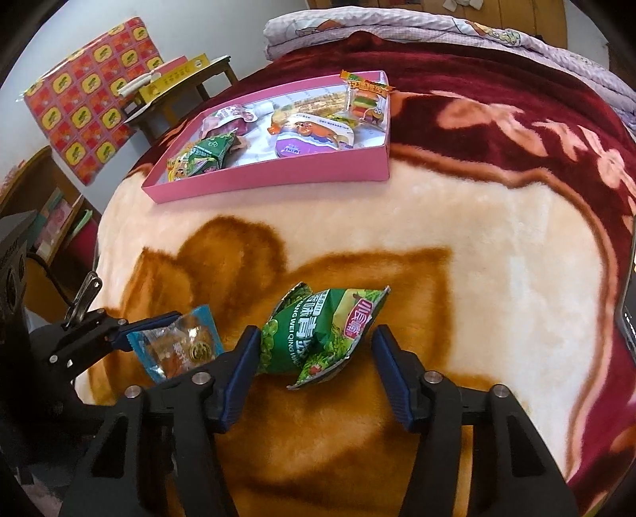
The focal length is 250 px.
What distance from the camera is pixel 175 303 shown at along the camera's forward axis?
172 millimetres

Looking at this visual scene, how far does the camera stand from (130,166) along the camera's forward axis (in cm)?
102.4

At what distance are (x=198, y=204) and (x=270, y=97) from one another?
18.5 cm

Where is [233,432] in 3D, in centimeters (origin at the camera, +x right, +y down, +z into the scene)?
(-5.0, 9.7, 11.4)

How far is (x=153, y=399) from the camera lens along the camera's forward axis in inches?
2.39

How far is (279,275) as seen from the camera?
15.7cm

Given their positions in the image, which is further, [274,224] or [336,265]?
[274,224]

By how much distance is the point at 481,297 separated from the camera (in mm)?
115

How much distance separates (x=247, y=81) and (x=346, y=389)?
29.54 inches

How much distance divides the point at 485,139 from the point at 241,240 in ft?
0.778

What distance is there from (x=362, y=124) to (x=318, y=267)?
139 millimetres

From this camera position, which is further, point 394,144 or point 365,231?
point 394,144

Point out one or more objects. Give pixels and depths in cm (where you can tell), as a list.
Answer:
- small wooden table (179, 92): 84.2 cm
- red patterned board (87, 115)
- green pea snack packet (318, 334): 9.3 cm

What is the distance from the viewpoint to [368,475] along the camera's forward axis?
0.087 meters

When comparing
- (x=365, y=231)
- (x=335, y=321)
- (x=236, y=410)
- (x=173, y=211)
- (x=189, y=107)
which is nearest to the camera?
(x=236, y=410)

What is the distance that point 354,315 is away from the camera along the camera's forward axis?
0.094 meters

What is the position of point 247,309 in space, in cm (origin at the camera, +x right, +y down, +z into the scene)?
(-4.6, 2.7, 15.2)

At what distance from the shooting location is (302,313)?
101 mm
